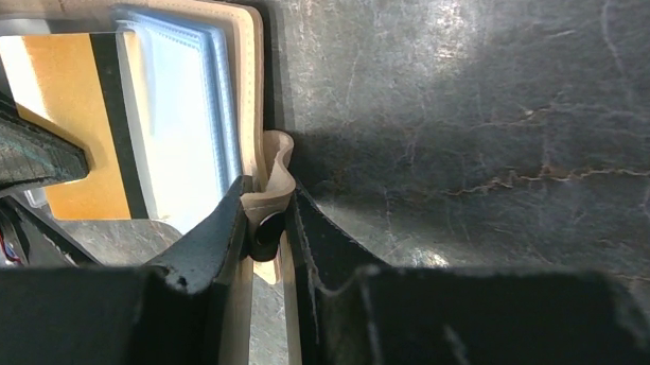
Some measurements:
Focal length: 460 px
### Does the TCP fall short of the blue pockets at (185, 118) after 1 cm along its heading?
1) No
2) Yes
2

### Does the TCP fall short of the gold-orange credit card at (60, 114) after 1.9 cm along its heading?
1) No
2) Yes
2

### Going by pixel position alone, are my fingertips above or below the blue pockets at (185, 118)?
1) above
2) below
2

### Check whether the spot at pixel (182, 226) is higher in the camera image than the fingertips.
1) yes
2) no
2

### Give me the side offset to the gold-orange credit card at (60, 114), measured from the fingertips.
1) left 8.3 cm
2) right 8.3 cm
1

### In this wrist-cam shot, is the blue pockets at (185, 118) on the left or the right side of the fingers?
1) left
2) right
1

